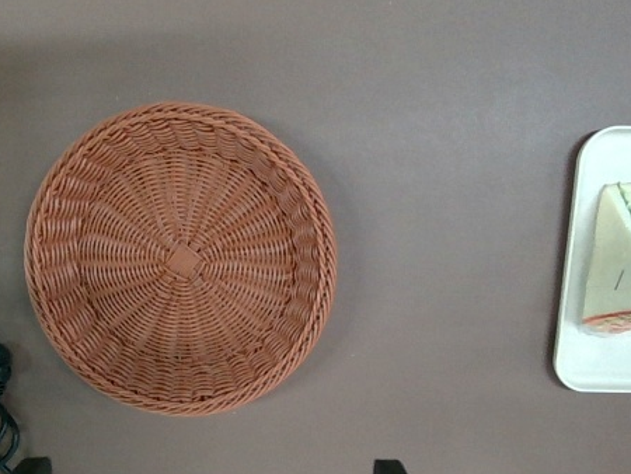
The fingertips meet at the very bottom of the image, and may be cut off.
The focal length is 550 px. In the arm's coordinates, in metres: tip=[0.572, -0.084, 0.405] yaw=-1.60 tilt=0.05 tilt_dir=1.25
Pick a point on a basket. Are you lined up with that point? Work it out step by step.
Basket: at (180, 257)
Where the gripper would land: (262, 286)
Gap right in the image ≈ -0.082 m
Gap up in the image ≈ 0.032 m
Image right, in the arm's axes = (cos(yaw), sin(yaw)) = (cos(-1.60), sin(-1.60)) = (-0.029, -1.000)
Image up, in the arm's axes = (-sin(yaw), cos(yaw)) = (1.000, -0.029)
Move = gap right × image right + gap up × image up = -0.082 × (-0.029, -1.000) + 0.032 × (1.000, -0.029) = (0.034, 0.081) m
Target = tip + move = (0.572, -0.084) + (0.034, 0.081) = (0.606, -0.003) m
Length of the move = √(0.034² + 0.081²) = 0.088 m
Lined up (within 0.02 m)? 0.088 ≥ 0.02, so no
